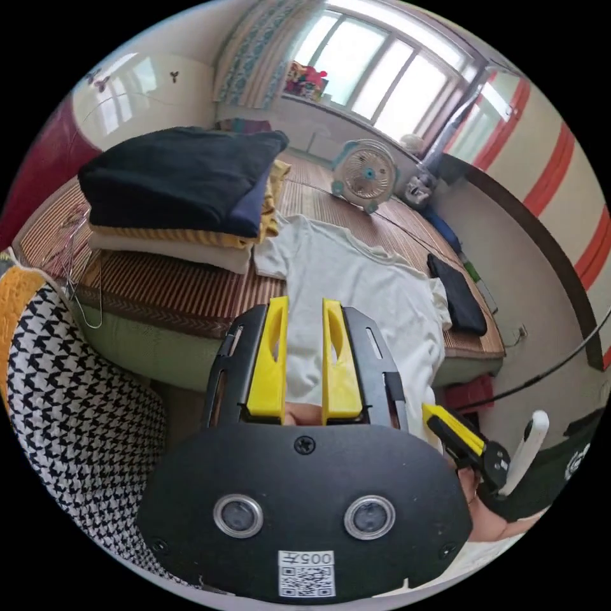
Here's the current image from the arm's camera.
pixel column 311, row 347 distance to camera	14 inches.
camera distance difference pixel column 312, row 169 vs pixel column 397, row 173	13 inches.
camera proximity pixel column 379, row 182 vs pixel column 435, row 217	Pixel column 379, row 182.
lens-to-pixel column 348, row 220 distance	28 inches.
